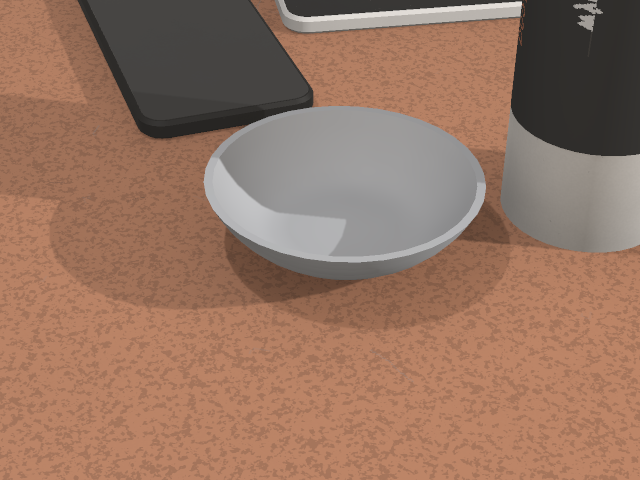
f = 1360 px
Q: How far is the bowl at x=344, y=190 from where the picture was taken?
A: Estimated at 0.499 m.
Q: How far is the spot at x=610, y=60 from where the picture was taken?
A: Estimated at 0.433 m.
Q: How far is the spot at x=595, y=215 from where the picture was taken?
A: Estimated at 0.468 m.
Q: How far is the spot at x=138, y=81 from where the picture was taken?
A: Estimated at 0.553 m.
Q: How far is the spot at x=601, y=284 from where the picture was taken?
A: Estimated at 0.463 m.
